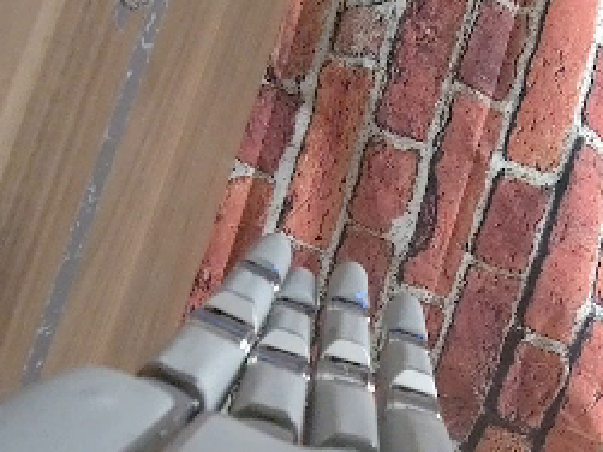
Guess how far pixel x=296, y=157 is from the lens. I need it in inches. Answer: 23.8 inches
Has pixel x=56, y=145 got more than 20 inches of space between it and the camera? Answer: No
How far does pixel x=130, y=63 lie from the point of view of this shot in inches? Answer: 12.0 inches
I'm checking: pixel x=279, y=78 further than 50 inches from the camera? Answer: No
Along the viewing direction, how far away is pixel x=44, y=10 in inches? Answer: 9.0 inches
